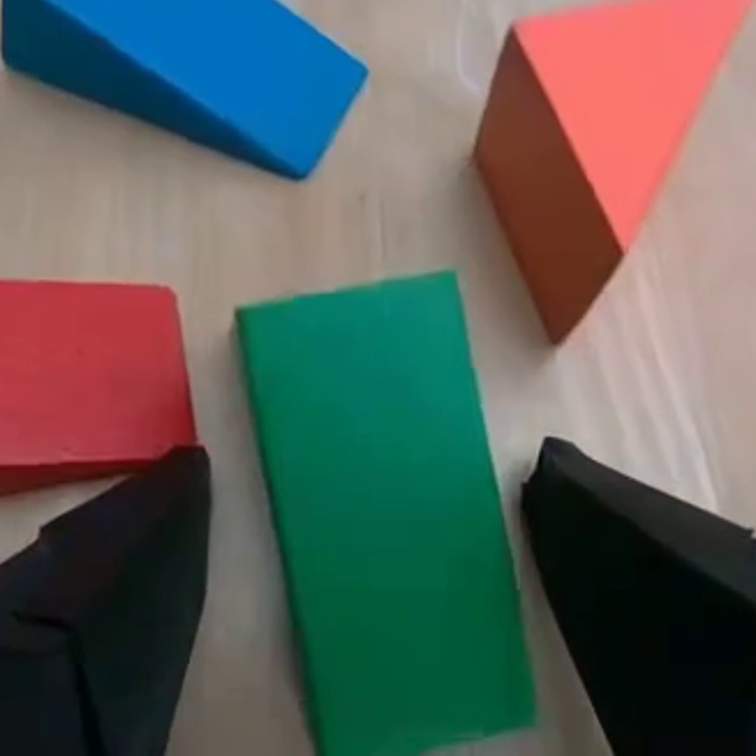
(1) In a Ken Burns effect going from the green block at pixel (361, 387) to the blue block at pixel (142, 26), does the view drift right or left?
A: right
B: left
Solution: B: left
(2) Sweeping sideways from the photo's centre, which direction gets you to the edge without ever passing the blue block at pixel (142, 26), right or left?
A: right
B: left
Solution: A: right
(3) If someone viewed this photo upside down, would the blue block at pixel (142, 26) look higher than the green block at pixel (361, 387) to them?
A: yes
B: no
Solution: B: no
